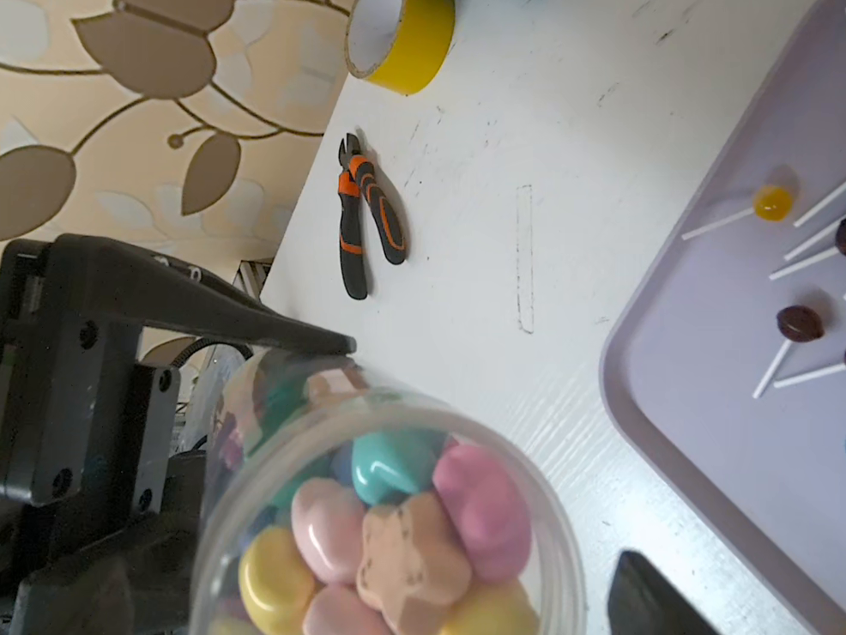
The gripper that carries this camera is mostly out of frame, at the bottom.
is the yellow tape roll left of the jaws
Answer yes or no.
no
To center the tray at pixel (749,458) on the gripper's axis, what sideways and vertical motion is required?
right by 16.8 cm, then down by 9.3 cm
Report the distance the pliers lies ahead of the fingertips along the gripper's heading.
around 42.6 cm
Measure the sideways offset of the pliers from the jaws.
right by 0.2 cm
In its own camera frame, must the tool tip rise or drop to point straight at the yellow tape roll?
up
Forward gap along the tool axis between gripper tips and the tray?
around 12.6 cm
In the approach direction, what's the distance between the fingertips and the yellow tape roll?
around 40.1 cm
